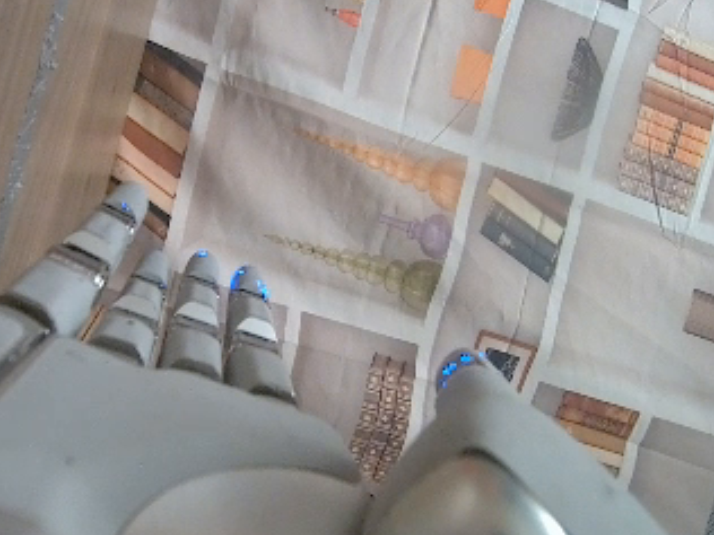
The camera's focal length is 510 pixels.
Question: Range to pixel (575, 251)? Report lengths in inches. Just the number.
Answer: 25.8

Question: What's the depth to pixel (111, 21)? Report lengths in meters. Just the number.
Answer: 0.340

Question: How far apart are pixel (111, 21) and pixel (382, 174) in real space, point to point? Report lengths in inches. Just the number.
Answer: 12.6

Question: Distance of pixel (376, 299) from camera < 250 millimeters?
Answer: No

